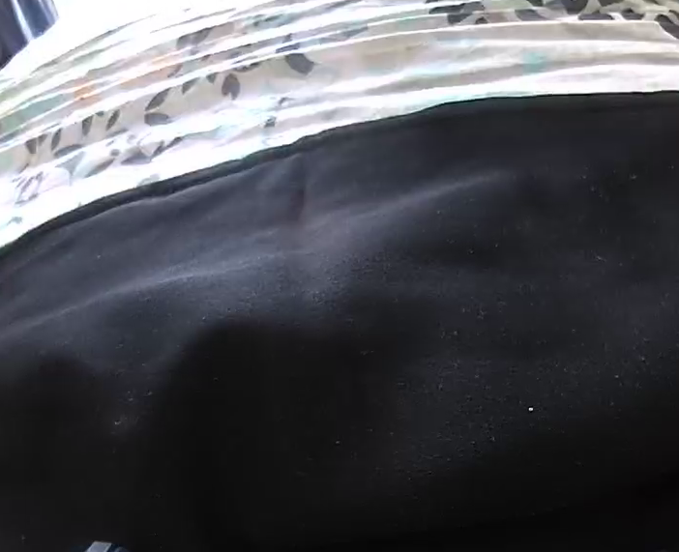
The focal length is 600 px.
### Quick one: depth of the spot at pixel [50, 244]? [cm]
roughly 24.0 cm

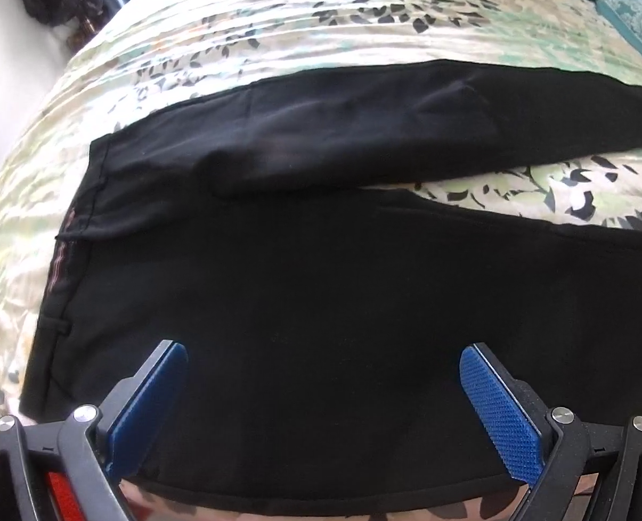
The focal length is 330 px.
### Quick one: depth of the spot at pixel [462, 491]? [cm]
roughly 15.6 cm

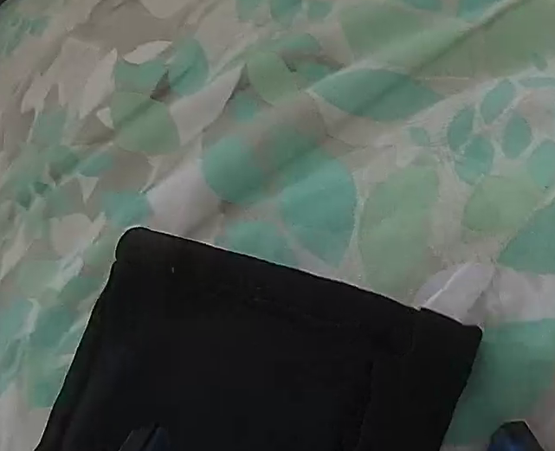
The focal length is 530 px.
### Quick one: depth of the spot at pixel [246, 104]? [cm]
roughly 20.6 cm

